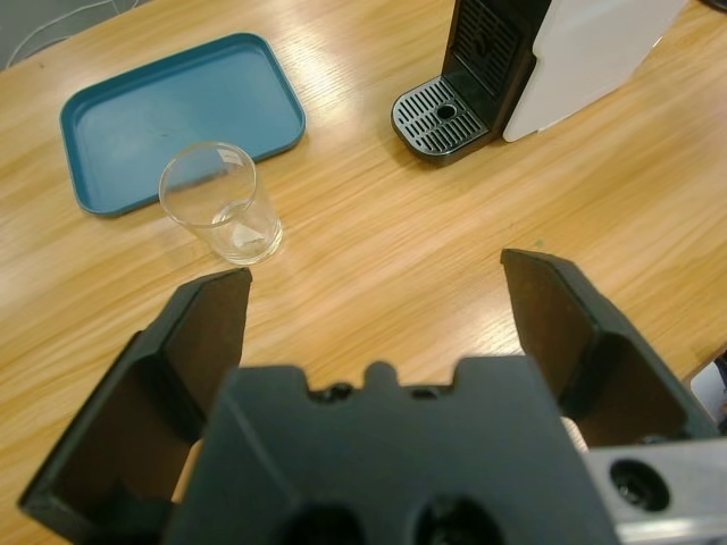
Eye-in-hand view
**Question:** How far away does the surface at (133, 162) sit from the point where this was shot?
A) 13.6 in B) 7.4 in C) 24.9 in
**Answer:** A

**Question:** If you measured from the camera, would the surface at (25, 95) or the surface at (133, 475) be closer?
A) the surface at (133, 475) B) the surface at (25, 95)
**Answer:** A

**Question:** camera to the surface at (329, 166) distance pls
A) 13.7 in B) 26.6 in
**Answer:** A

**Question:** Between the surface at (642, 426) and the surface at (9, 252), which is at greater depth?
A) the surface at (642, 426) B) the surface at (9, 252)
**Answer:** B

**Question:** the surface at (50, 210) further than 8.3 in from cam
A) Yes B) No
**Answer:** A

